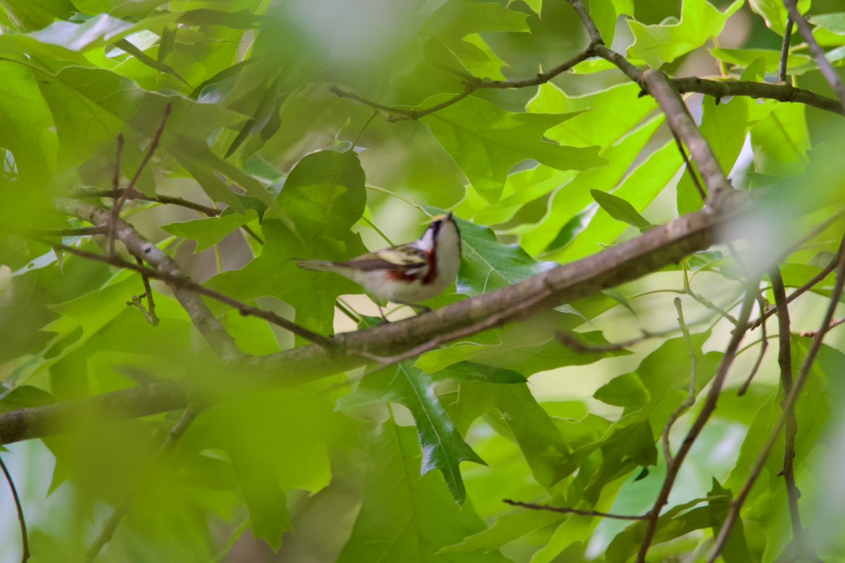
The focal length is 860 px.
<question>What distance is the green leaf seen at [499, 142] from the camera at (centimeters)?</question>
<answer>64</answer>
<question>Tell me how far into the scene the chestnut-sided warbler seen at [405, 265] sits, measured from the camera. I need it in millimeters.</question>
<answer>623</answer>
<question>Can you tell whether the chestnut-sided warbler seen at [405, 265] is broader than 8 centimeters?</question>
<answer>No.</answer>
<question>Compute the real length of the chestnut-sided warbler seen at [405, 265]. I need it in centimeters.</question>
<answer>12</answer>
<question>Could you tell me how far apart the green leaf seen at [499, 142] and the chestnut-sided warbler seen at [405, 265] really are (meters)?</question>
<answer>0.12</answer>
